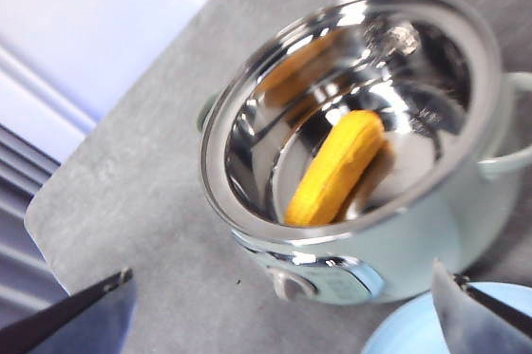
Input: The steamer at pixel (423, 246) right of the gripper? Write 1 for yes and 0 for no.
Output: 1
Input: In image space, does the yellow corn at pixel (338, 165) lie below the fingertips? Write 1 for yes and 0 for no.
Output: 0
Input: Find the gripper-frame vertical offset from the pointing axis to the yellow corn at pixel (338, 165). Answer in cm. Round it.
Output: 3 cm down
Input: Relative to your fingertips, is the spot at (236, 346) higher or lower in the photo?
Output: lower
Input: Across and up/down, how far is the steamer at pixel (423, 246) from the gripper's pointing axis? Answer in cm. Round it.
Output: 9 cm to the right, then 6 cm down
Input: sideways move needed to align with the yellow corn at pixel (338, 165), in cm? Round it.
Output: 4 cm to the right
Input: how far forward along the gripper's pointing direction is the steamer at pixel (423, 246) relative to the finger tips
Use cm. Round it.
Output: ~14 cm
